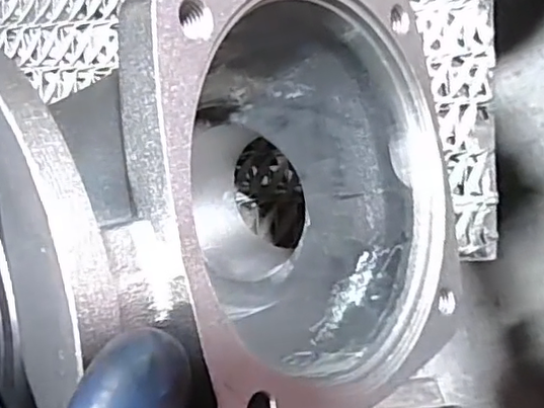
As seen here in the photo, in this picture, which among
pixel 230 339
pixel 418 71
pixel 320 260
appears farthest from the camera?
pixel 320 260

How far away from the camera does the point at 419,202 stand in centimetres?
27.8

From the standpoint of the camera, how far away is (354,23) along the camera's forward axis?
24.5cm

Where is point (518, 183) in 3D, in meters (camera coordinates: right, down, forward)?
(0.222, -0.021, 0.639)

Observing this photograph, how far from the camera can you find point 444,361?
0.650 meters

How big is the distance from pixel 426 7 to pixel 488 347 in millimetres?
366

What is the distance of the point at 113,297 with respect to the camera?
0.161 metres

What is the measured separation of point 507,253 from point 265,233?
31.8cm

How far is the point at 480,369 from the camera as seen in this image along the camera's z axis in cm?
65.3

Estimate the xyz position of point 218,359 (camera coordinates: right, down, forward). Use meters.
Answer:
(-0.016, 0.043, 0.173)

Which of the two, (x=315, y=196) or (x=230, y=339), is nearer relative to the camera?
(x=230, y=339)

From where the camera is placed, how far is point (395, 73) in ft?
0.865

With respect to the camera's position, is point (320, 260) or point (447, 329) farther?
point (320, 260)

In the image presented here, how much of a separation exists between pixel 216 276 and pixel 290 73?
125 millimetres

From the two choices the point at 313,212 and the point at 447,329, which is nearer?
the point at 447,329

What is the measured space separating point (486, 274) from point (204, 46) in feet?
1.723

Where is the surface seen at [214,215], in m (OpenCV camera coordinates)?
(-0.035, 0.006, 0.369)

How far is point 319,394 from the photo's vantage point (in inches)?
8.26

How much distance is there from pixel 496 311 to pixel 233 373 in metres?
0.519

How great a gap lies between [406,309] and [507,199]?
41.9cm

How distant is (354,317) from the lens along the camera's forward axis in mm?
272

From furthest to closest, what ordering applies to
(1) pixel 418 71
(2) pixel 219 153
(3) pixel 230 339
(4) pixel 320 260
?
(2) pixel 219 153 → (4) pixel 320 260 → (1) pixel 418 71 → (3) pixel 230 339

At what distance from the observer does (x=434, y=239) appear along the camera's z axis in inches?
10.77
